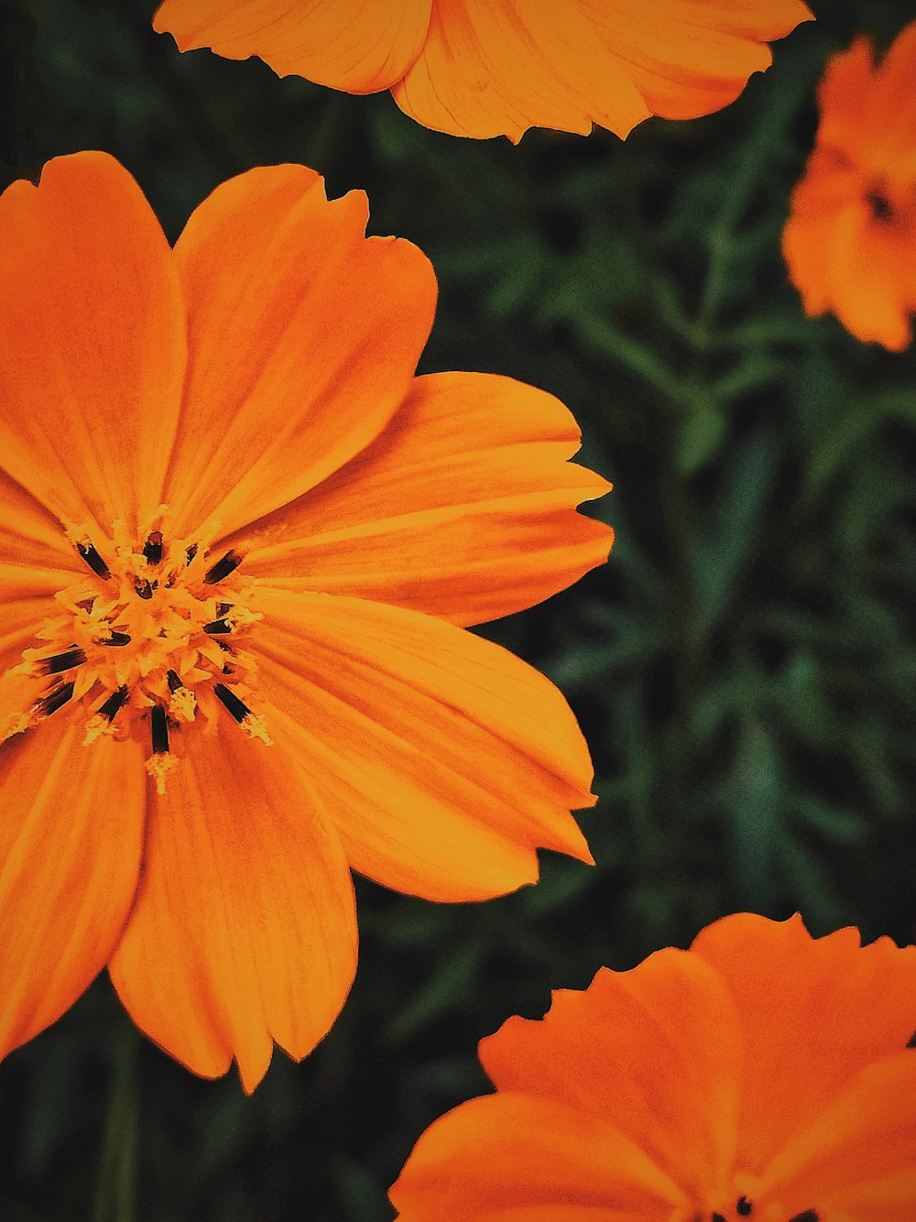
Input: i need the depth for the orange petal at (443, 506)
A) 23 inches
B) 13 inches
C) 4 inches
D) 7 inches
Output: C
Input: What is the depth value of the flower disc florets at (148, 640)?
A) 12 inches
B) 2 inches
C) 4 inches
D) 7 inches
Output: C
